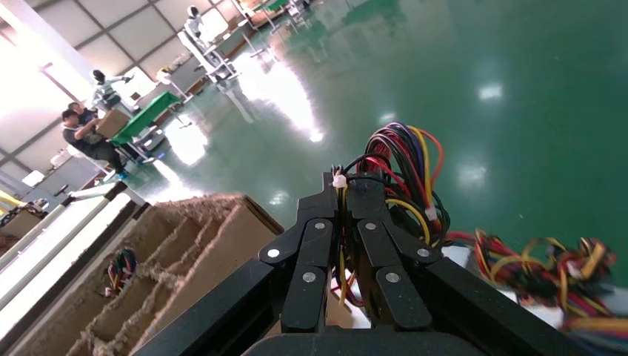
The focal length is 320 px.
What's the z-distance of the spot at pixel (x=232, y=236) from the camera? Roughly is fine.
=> 0.34 metres
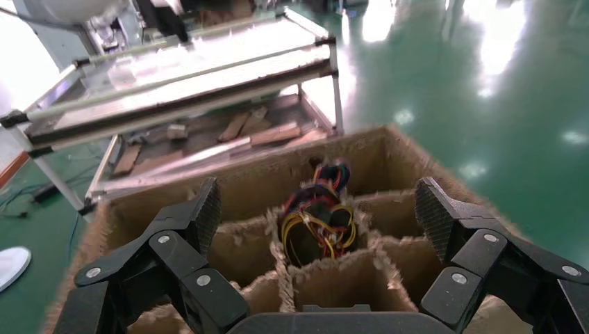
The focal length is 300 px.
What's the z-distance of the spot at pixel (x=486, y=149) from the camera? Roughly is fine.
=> 1.91 metres
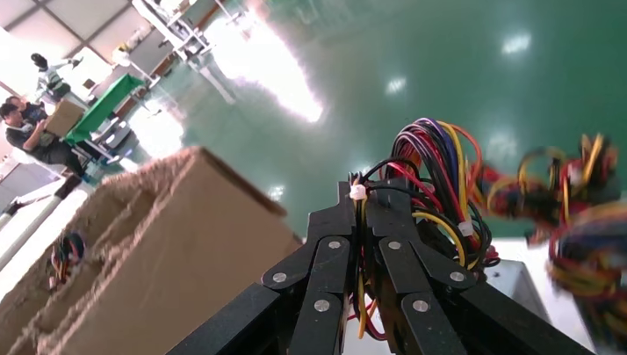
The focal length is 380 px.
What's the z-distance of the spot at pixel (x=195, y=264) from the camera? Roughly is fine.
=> 0.33 metres
